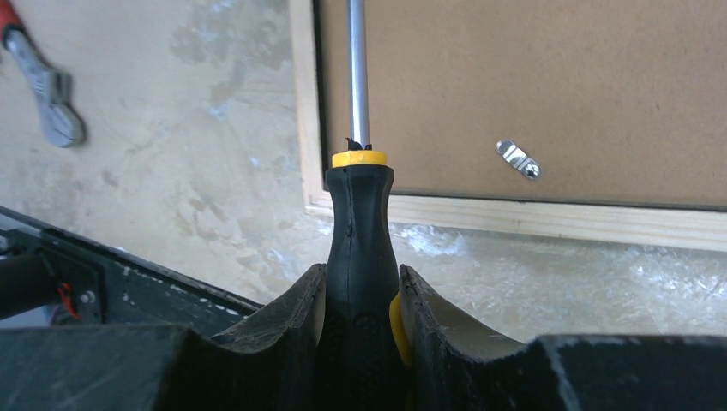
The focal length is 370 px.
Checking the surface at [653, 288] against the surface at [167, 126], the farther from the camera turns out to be the surface at [167, 126].
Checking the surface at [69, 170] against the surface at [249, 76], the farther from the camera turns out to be the surface at [69, 170].
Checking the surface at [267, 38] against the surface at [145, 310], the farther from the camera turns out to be the surface at [145, 310].
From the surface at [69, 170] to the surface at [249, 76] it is 26.3 centimetres.
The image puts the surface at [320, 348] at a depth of 10.1 centimetres.
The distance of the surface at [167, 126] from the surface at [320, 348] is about 26.2 centimetres.
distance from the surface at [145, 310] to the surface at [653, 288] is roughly 41.2 centimetres
